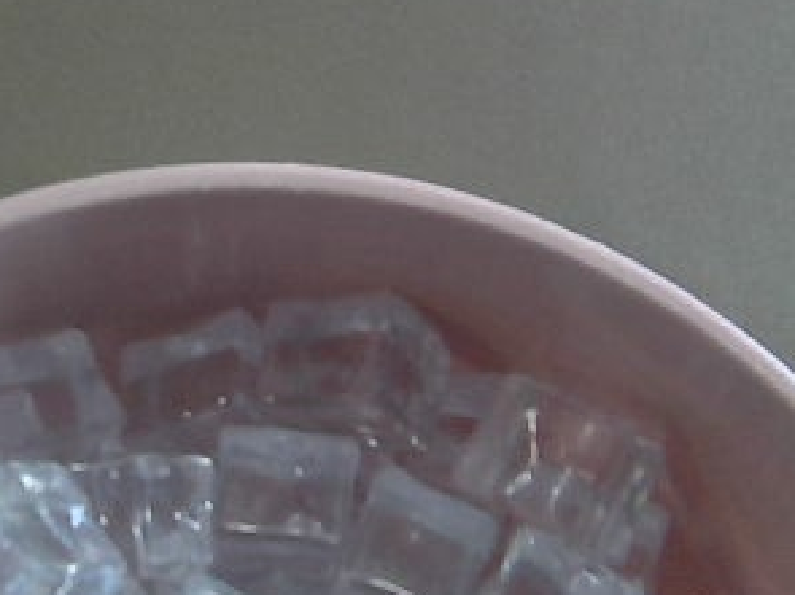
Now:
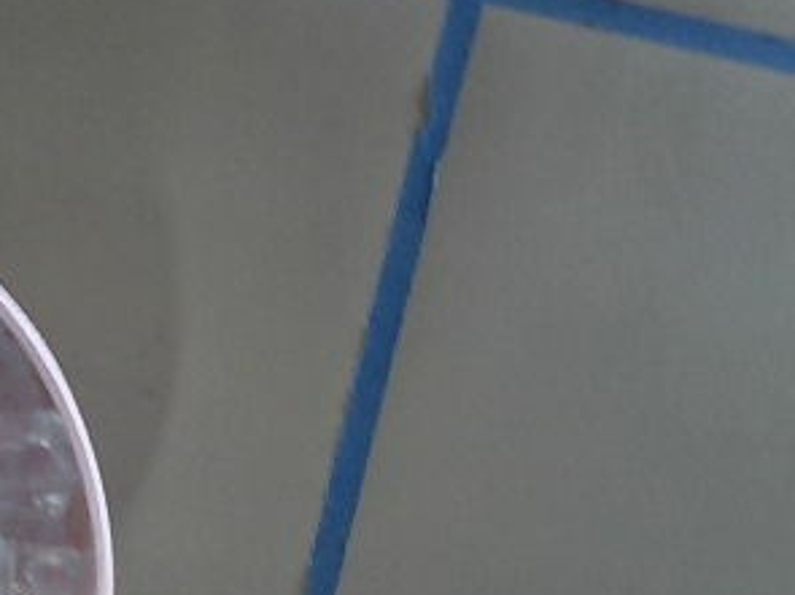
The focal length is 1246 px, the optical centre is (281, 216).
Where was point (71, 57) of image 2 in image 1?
[547, 100]
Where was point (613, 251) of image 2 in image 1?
out of view
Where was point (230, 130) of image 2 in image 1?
[775, 181]
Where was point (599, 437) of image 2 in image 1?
out of view
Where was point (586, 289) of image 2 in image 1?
out of view
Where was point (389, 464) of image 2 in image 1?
out of view
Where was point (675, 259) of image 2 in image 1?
out of view
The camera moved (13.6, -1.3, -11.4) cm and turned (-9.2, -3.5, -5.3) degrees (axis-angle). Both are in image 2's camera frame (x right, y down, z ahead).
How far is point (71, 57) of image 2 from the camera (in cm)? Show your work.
In image 1: (547, 100)
Lens distortion: small
With the camera's turn undone = (547, 100) rotated by (9.2, 3.5, 5.3) degrees = (656, -80)
Parallax in x = 656 - 71 = 585 px
Pixels from centre = 656 - 281 = 375 px
Depth = (focal length · move right - pixels from centre · move ahead) / parallax = (1246 · 13.6 - 375 · (-11.4)) / 585 = (16945.6 - (-4275)) / 585 = 21220.6 / 585 = 36.3 cm
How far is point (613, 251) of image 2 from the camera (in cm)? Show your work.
In image 1: out of view, so can't triangulate
Estimated depth ≈ 36.7 cm
